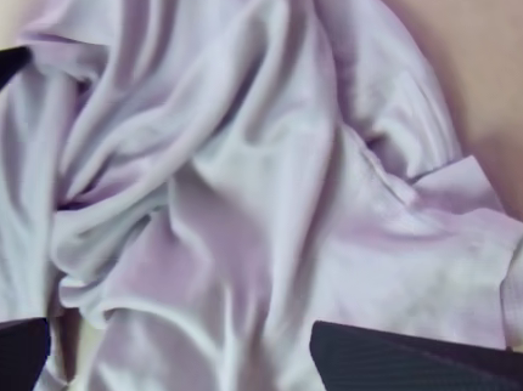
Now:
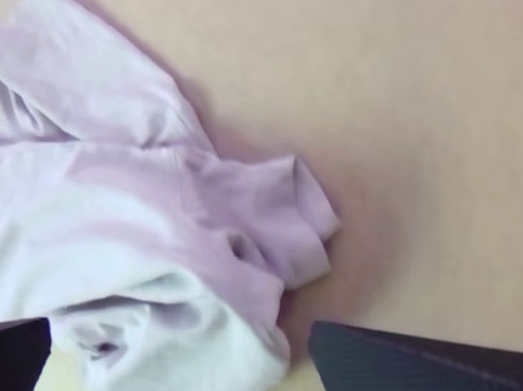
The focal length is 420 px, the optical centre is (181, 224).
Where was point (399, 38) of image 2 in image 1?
out of view
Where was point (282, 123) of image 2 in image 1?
out of view
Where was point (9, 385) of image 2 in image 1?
on the gripper
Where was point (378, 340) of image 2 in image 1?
on the gripper
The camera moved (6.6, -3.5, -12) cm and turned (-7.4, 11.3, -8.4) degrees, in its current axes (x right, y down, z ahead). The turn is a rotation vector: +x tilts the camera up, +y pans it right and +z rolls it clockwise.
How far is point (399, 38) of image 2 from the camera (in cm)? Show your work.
In image 1: out of view, so can't triangulate
Depth ≈ 21.3 cm
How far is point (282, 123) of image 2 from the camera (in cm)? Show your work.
In image 1: out of view, so can't triangulate
Depth ≈ 25.4 cm
